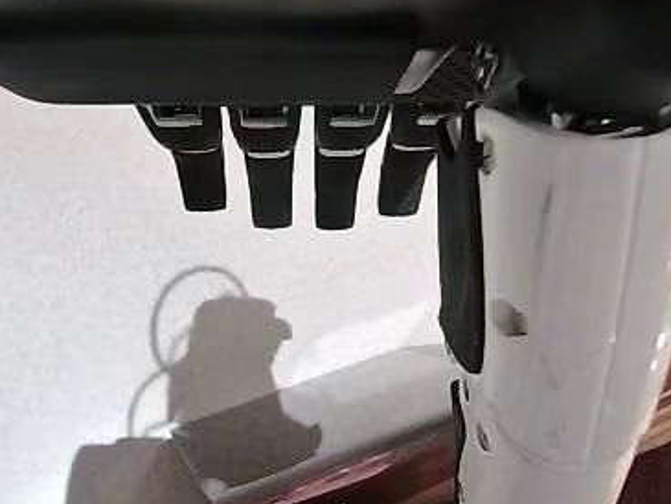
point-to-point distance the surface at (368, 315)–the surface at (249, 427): 0.172 metres
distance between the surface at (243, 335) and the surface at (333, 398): 0.111 metres
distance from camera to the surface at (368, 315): 0.642 metres
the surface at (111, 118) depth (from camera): 0.634 metres
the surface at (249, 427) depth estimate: 0.572 metres
